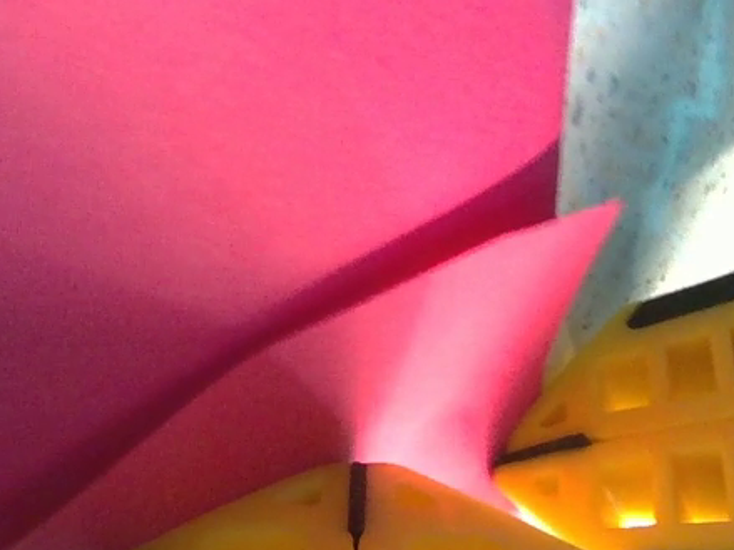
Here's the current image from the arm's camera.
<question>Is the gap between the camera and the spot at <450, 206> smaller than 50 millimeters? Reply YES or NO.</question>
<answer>NO</answer>
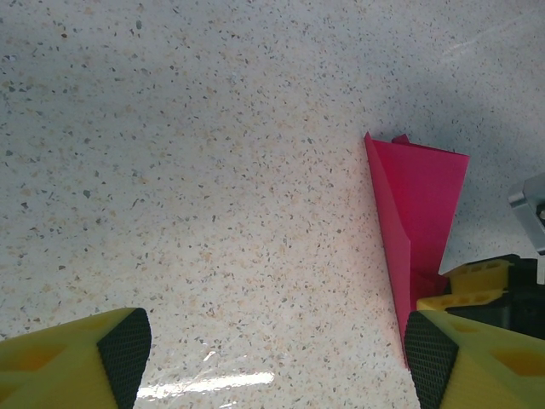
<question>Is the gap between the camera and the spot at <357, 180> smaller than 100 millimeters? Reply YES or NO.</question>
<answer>NO</answer>
